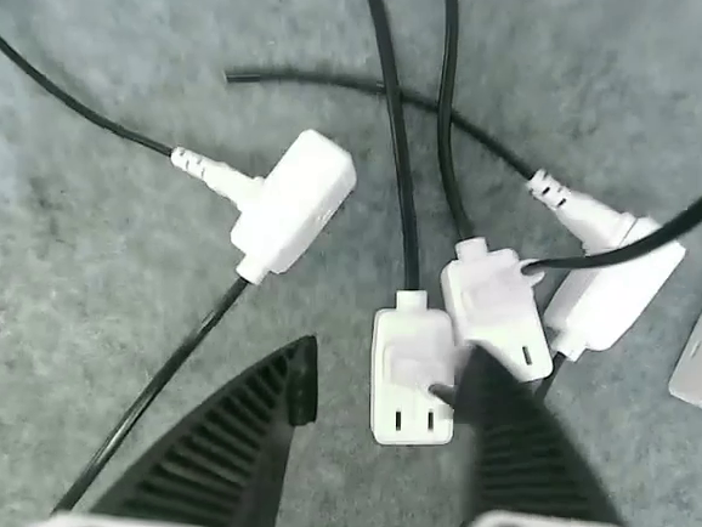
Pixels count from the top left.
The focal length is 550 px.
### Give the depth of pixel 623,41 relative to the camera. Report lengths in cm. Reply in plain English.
The distance between the lens and pixel 623,41 is 21.9 centimetres.

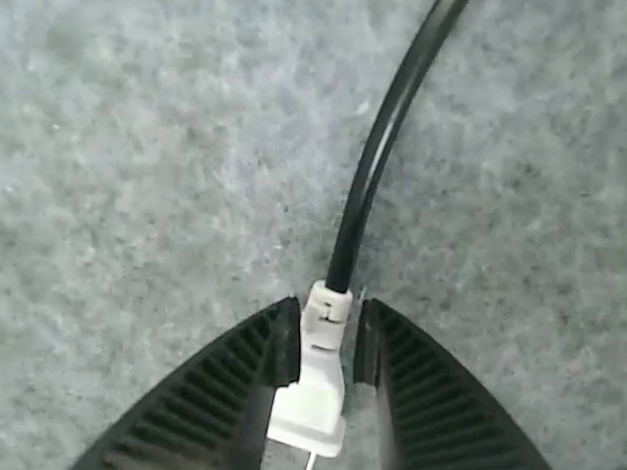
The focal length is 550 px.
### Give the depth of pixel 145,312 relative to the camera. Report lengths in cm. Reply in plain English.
The distance between the lens and pixel 145,312 is 13.6 centimetres.

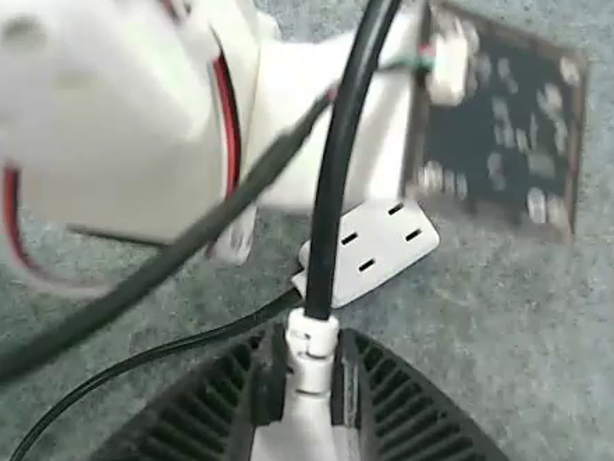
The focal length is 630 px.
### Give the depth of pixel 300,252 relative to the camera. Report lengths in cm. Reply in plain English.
The distance between the lens and pixel 300,252 is 25.6 centimetres.

